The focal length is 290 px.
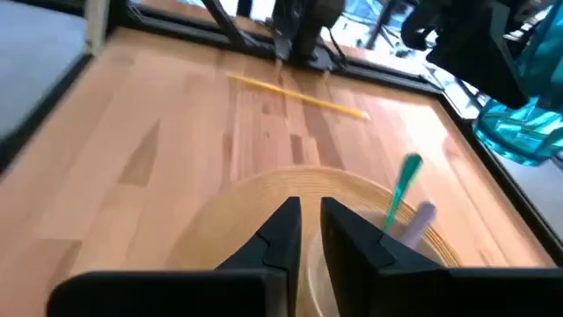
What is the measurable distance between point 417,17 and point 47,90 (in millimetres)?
453

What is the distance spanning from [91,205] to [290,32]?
0.504m

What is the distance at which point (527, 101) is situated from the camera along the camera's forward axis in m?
0.202

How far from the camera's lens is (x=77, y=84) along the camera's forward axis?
40.3 centimetres

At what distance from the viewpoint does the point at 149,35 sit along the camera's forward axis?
0.543 metres

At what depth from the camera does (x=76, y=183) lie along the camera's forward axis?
0.996ft

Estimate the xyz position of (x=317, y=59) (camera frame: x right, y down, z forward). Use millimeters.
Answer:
(66, -219, 620)

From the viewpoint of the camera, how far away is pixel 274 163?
0.405 m

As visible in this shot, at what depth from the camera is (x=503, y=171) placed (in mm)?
537

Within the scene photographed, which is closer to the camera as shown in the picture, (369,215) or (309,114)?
(369,215)

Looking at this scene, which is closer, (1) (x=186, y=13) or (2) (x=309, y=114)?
(2) (x=309, y=114)

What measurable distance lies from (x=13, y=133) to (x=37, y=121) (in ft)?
0.088

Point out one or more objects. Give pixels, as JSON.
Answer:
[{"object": "teal-handled utensil", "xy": [404, 180]}]

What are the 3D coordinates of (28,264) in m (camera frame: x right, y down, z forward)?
(-0.222, 0.090, 0.243)

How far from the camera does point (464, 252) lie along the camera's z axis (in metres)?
0.390

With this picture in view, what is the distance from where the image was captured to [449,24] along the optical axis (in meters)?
0.217

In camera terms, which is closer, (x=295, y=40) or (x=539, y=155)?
(x=539, y=155)

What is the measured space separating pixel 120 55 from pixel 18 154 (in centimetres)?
24.0
